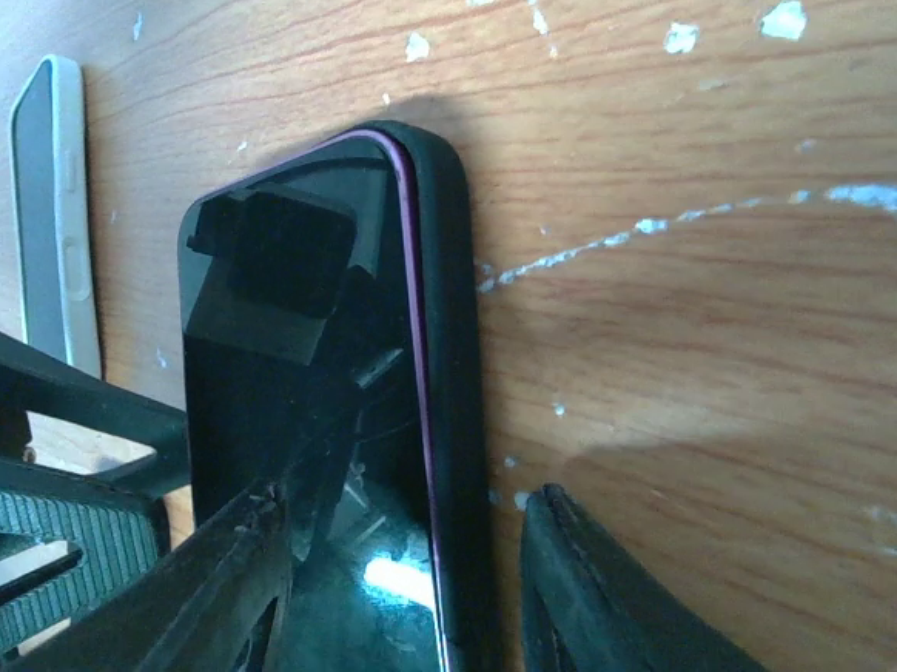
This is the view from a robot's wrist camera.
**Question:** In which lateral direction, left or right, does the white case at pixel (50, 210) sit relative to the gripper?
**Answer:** Left, that's it.

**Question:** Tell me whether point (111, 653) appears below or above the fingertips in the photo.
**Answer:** In the photo, point (111, 653) is below the fingertips.

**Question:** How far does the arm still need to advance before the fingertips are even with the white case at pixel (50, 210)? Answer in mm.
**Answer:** About 166 mm, forward only.

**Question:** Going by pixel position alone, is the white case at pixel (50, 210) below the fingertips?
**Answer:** No.

